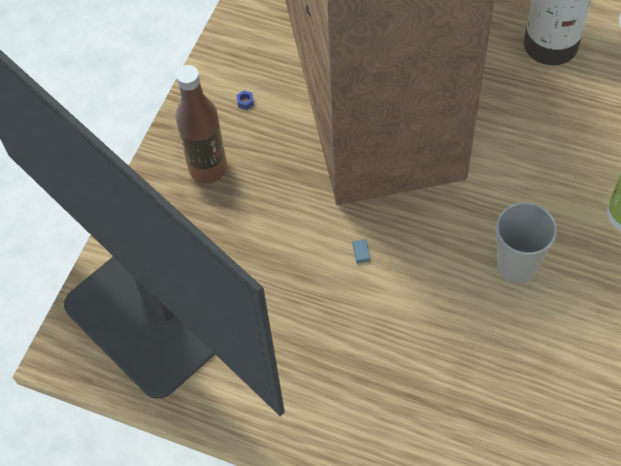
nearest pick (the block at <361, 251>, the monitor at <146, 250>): the monitor
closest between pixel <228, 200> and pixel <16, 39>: pixel <228, 200>
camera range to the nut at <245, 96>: 176cm
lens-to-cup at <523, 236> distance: 158cm
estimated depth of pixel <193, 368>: 153cm
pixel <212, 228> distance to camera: 165cm
